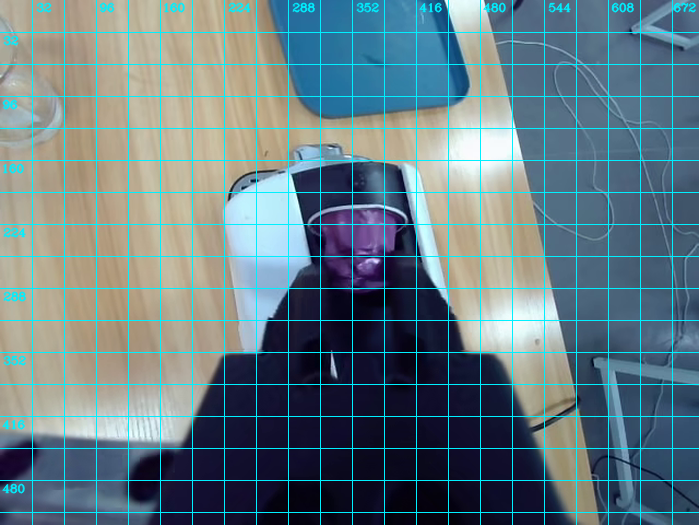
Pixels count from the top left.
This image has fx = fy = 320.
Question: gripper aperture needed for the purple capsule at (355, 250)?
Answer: roughly 2.5 cm

